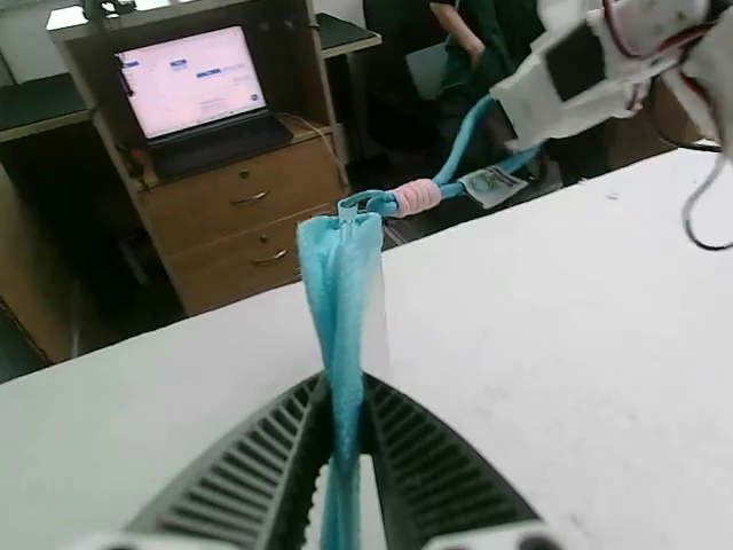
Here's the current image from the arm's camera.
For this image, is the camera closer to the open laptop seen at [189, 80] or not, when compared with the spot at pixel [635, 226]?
no
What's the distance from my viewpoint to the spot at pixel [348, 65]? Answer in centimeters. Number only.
198
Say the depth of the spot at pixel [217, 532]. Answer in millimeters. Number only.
80
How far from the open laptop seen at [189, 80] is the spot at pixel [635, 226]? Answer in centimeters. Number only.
110
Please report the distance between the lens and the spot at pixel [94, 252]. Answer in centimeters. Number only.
177
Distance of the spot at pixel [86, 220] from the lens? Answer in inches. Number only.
68
